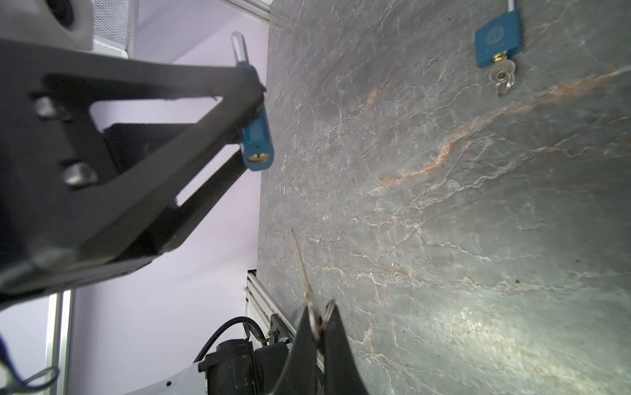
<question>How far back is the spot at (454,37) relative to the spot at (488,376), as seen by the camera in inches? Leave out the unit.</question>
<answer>1.2</answer>
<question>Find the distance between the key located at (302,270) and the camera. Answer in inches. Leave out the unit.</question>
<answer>14.5</answer>
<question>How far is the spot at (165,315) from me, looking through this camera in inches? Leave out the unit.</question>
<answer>22.0</answer>
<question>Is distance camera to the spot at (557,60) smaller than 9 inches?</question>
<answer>yes</answer>
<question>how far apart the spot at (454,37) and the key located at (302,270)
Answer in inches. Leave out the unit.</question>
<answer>13.3</answer>
